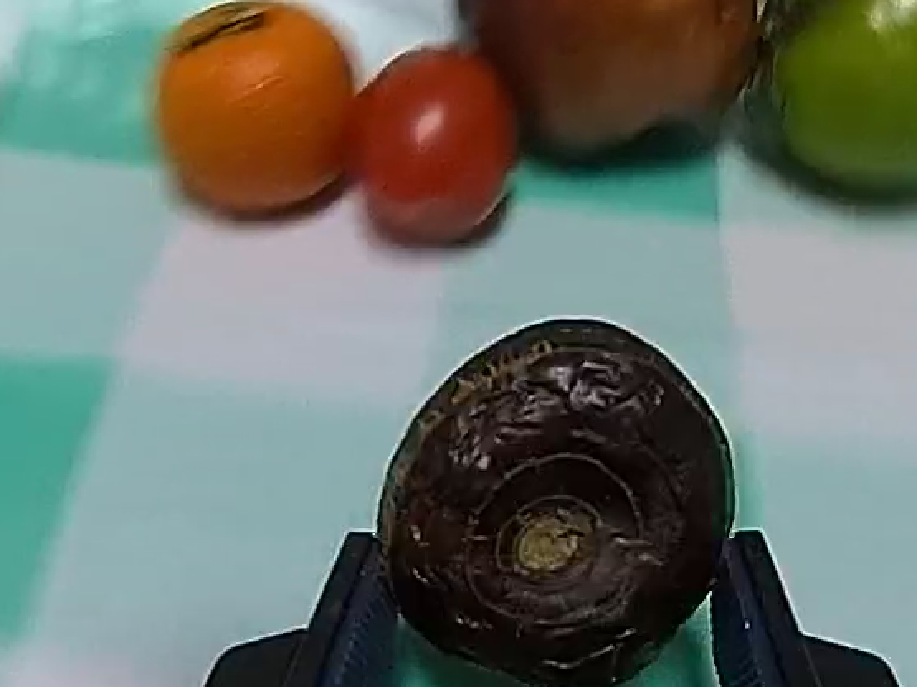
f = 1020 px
The real width of the dark fruit at pixel (557, 502) is roughly 3.8cm.
As for the green apple and the dark fruit at pixel (557, 502), the farther away is the green apple.
Straight-line distance, the dark fruit at pixel (557, 502) to the green apple at pixel (888, 70): 12.9cm.
